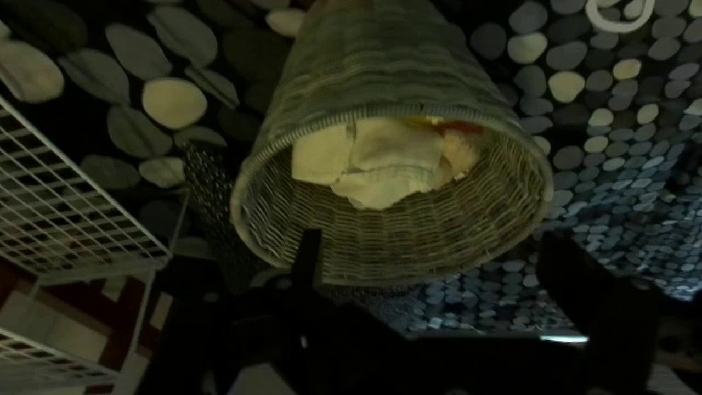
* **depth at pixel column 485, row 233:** 44 cm.
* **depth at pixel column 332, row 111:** 26 cm.
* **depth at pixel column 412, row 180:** 38 cm.
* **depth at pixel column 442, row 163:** 42 cm.
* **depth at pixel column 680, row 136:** 58 cm.
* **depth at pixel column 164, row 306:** 117 cm.
